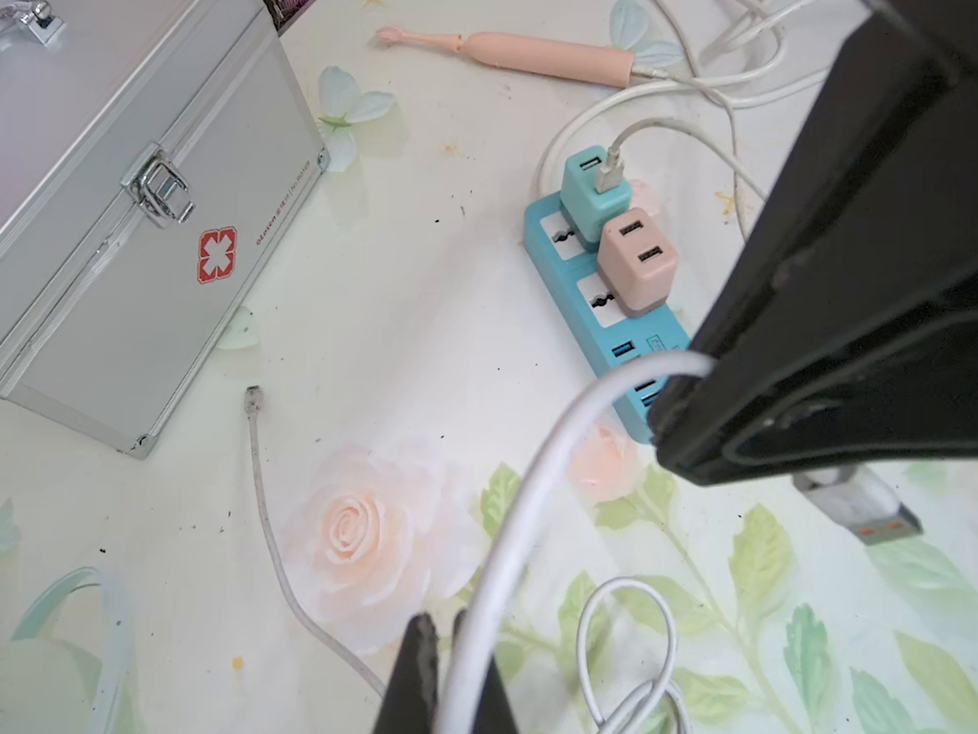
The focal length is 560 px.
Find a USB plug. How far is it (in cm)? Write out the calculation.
Location: (859, 513)
Opposite edges: (839, 525), (880, 477)
Apparent span = √((880 − 839)² + (525 − 477)²) = 63 px
True span ≈ 1.4 cm
Depth = focal length × true span ÷ apparent span = 560 × 1.4 ÷ 63 = 12.4 cm
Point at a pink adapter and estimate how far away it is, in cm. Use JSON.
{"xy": [636, 260], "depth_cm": 30.6}
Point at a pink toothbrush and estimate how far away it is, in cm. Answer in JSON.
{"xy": [532, 52], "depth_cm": 46.1}
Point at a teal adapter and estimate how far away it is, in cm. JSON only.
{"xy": [585, 175], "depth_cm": 33.2}
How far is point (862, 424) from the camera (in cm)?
10.7
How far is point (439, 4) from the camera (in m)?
0.53
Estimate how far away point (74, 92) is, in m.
0.29
